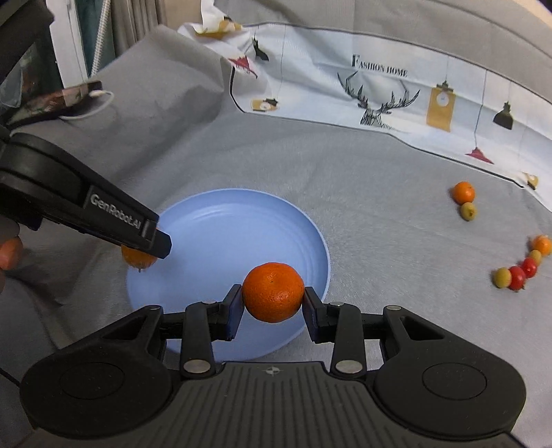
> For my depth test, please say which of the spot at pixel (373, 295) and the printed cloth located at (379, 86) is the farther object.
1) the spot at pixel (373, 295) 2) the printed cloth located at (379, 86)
2
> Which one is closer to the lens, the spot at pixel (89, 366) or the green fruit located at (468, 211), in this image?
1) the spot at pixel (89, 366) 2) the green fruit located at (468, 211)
1
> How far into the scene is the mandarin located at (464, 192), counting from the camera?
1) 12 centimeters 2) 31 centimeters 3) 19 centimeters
2
